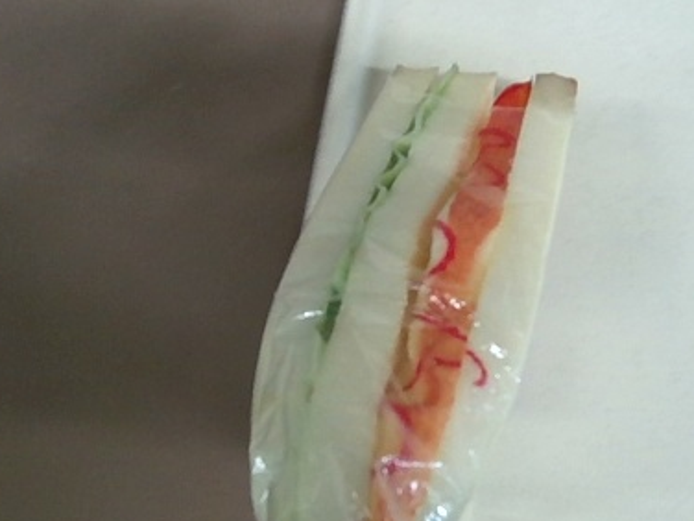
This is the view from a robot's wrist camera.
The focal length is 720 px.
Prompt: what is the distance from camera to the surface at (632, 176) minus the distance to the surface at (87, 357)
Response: -54 mm

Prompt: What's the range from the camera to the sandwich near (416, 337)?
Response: 132 mm

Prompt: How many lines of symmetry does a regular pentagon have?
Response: A regular pentagon has five lines of symmetry.

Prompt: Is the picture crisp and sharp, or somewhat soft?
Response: Somewhat soft and grainy

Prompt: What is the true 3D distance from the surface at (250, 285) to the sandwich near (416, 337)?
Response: 130 mm

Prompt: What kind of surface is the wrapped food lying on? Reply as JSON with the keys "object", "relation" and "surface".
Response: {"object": "wrapped sandwich", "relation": "on", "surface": "white surface"}

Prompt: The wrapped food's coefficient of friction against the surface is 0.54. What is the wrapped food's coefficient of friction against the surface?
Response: 0.54

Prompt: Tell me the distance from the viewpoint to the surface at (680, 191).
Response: 218 mm

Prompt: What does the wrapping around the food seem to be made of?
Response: Clear plastic film

